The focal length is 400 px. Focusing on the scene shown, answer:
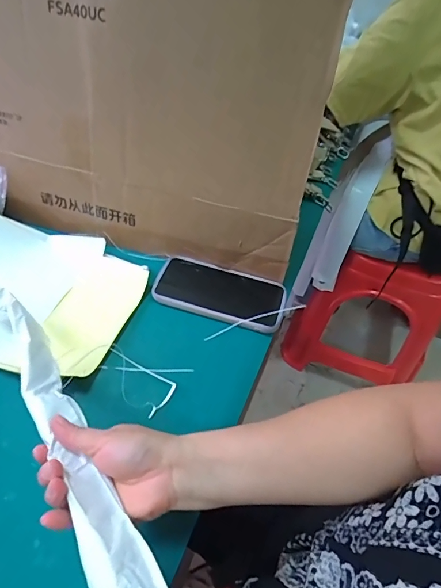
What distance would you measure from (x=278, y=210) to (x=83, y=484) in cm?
35.0

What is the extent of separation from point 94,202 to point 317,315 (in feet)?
2.573

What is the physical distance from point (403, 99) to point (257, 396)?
2.912 feet

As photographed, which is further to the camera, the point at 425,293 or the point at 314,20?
the point at 425,293

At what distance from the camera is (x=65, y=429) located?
326mm

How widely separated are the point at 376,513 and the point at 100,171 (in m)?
0.482

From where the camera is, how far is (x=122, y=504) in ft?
1.003

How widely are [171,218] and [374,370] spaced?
34.61 inches

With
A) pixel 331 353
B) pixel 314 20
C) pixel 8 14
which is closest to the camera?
pixel 314 20

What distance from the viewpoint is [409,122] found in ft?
2.523

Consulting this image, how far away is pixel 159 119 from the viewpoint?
0.491 meters

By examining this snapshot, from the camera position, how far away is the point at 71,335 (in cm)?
47.6

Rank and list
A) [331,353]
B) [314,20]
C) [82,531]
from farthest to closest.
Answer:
[331,353], [314,20], [82,531]

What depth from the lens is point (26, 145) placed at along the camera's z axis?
1.762ft

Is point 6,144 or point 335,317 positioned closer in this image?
point 6,144

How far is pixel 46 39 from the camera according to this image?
0.462 metres

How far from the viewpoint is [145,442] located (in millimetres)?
313

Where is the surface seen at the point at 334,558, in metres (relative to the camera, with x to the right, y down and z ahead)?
(0.081, 0.188, 0.283)

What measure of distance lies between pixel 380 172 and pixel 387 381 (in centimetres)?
60.6

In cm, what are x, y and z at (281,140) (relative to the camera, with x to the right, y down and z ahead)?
(7.0, -17.4, 45.2)

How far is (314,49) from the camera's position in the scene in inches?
16.72

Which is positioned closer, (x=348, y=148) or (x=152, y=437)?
(x=152, y=437)

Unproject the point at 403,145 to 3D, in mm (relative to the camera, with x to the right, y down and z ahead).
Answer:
(383, -310, 833)
